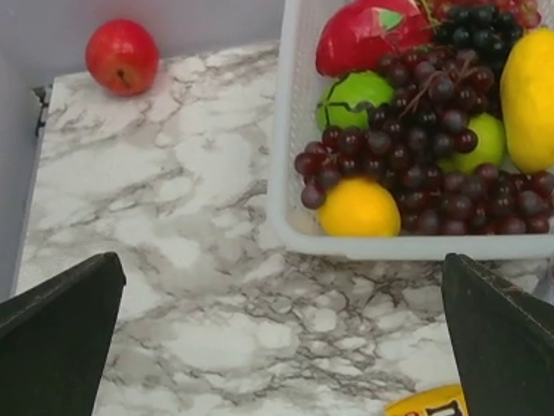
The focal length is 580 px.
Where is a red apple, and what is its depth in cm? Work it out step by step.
Location: (122, 56)
Edges: (122, 19), (122, 96)
Size in the image = 96 - 19 = 77 px
Actual size ≈ 8.3 cm
Distance from the camera = focal length · actual size / size in the image = 580 · 8.3 / 77 = 62.5 cm
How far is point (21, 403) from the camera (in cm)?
10.0
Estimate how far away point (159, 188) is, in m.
0.591
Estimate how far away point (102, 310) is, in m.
0.138
